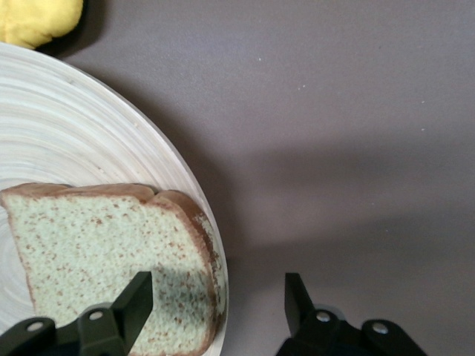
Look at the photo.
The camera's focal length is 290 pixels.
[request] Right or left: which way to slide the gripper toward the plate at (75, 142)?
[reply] left
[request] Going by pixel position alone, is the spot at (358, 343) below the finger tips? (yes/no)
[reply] yes
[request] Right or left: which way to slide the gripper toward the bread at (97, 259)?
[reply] left
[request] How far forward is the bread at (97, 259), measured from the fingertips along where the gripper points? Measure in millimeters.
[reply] 8 mm
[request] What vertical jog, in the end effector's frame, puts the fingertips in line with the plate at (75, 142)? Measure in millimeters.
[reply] up by 81 mm
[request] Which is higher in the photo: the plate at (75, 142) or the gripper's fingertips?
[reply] the plate at (75, 142)
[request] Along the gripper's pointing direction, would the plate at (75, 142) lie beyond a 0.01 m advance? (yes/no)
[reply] yes
